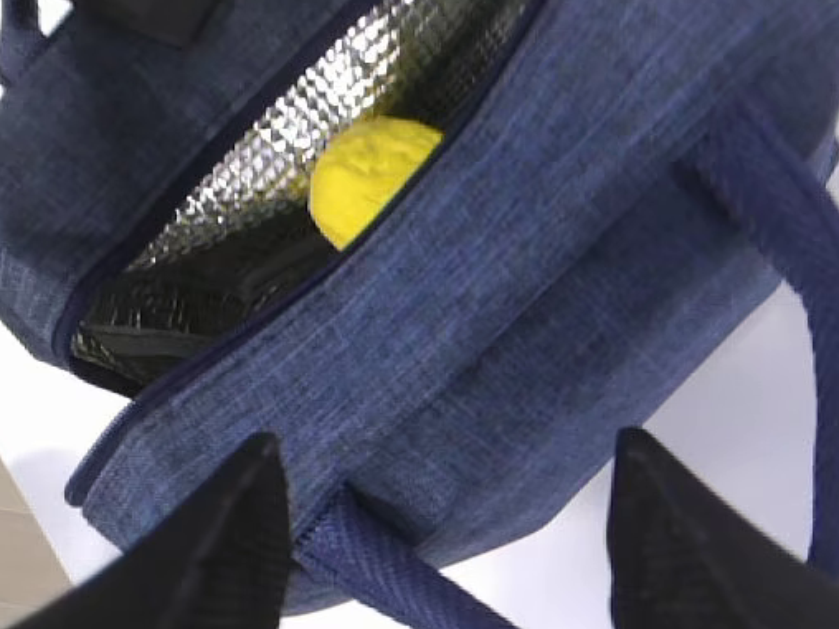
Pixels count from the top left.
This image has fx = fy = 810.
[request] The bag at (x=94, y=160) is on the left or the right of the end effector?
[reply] left
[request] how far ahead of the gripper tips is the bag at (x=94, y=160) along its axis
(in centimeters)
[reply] 10.9
